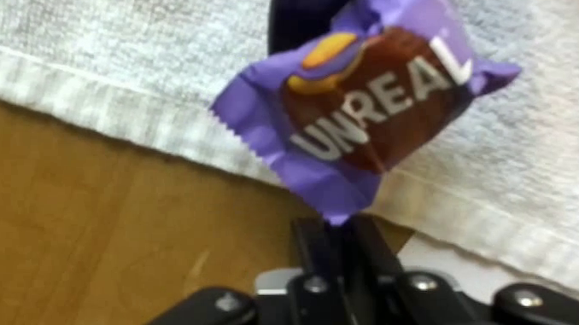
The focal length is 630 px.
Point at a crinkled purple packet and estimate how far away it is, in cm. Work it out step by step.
Pixel: (333, 107)
Edges: (276, 172), (449, 1)
Size in the image = sqrt((449 - 276)**2 + (172 - 1)**2) = 243 px
True size ~ 5.2 cm
Distance from the camera = focal length * true size / size in the image = 630 * 5.2 / 243 = 13.5 cm
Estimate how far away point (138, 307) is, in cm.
20.8
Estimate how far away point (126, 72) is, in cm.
17.9
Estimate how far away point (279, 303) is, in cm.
13.0
